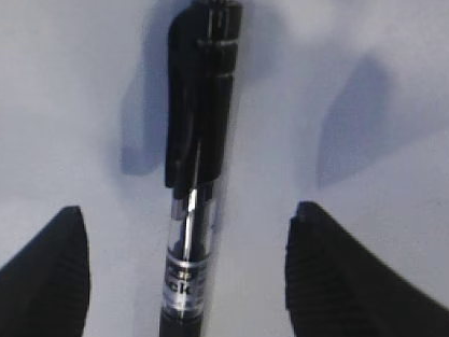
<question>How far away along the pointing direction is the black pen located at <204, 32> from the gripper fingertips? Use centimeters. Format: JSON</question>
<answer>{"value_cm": 1.0}</answer>
